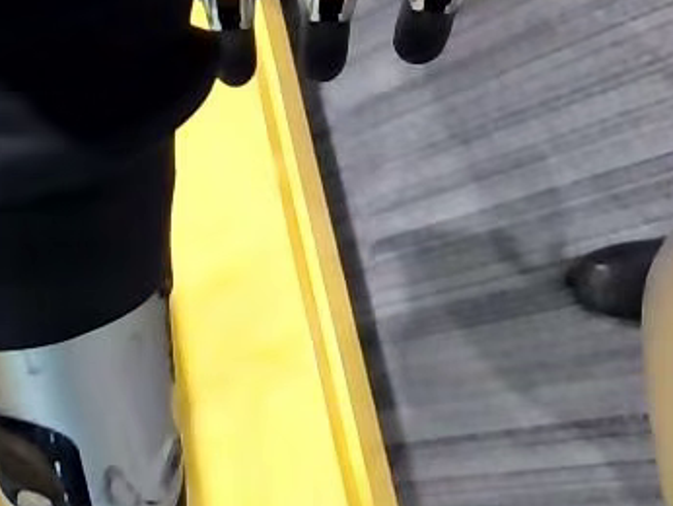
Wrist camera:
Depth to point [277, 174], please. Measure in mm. 494 millimeters
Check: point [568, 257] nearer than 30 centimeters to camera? no
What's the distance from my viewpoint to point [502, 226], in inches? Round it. 25 inches
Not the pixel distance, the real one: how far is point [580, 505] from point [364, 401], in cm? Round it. 25 centimeters
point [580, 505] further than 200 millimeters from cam yes
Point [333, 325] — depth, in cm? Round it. 48 centimeters
